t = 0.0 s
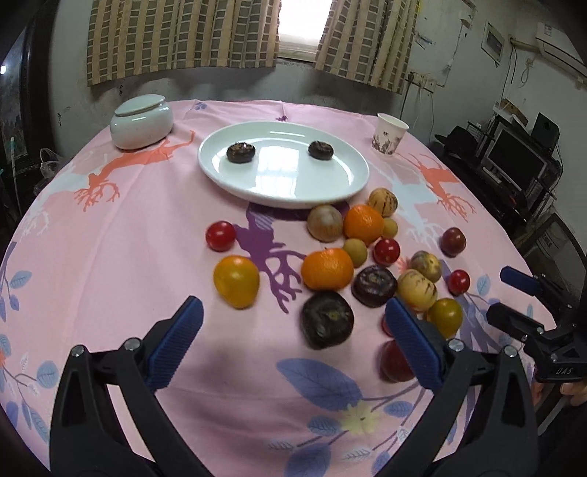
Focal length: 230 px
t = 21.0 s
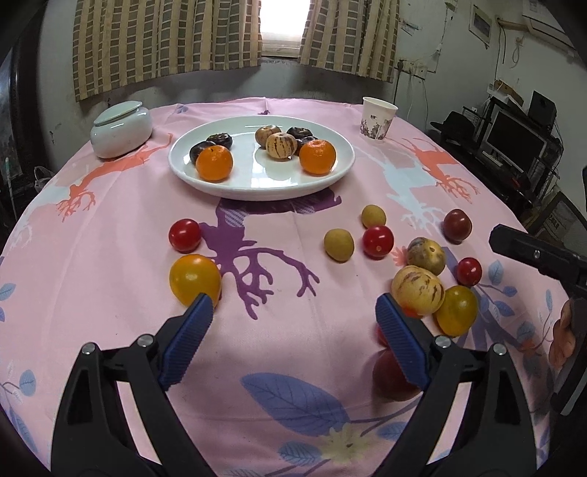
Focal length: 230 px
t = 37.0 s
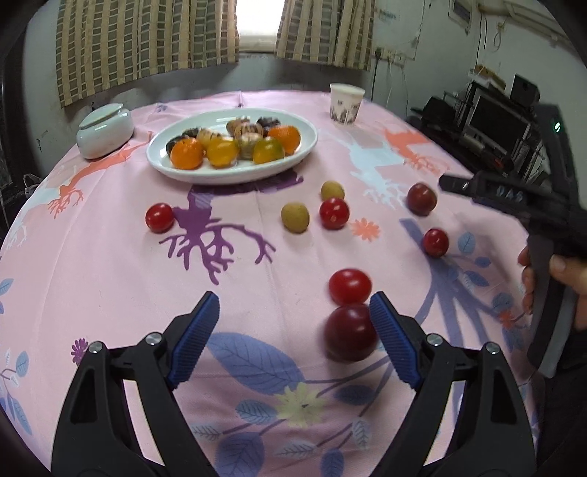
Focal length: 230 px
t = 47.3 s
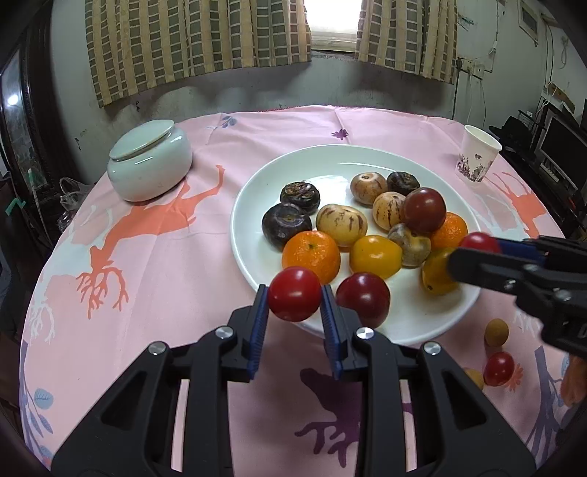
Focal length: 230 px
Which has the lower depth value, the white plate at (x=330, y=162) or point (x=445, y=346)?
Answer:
point (x=445, y=346)
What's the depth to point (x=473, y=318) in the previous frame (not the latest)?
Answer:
15.5 centimetres
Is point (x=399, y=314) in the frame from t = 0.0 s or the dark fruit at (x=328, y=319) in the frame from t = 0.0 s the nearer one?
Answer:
point (x=399, y=314) in the frame from t = 0.0 s
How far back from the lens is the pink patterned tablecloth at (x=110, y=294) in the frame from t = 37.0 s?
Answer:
14.5 centimetres
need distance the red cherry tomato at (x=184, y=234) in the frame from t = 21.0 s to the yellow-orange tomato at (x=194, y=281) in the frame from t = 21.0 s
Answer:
5.8 centimetres
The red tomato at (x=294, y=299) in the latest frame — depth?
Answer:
10.6 centimetres
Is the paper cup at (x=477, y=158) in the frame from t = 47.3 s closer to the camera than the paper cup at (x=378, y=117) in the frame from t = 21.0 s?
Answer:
yep
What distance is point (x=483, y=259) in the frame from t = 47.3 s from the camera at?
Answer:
8.1 centimetres
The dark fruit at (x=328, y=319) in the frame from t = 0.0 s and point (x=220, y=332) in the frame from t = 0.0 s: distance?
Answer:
8.6 centimetres
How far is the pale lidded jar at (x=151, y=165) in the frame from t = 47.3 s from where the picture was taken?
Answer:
23.8 centimetres
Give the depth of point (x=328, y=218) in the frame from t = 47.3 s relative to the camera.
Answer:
18.0 centimetres
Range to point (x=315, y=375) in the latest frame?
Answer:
13.6 centimetres
